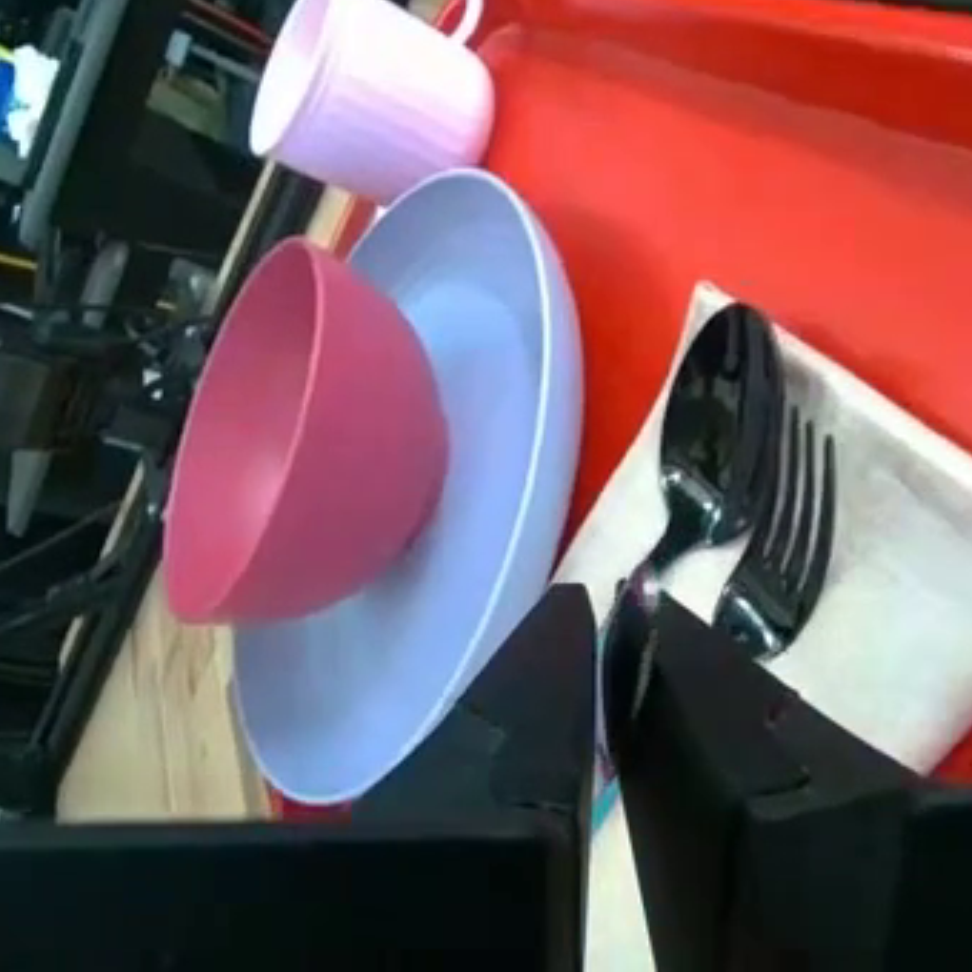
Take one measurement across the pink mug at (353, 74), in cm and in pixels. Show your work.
True size ≈ 10.4 cm
Endpoints: (261, 74), (487, 74)
Size in the image = 487 − 261 = 226 px
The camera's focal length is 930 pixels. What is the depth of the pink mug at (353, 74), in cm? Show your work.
Depth = focal length × true size ÷ size in the image = 930 × 10.4 ÷ 226 = 42.8 cm
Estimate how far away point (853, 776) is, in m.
0.06
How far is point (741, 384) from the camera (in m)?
0.22
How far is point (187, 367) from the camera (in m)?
0.69
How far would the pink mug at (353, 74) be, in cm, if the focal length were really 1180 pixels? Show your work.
Depth = focal length × true size ÷ size in the image = 1180 × 10.4 ÷ 226 = 54.3 cm
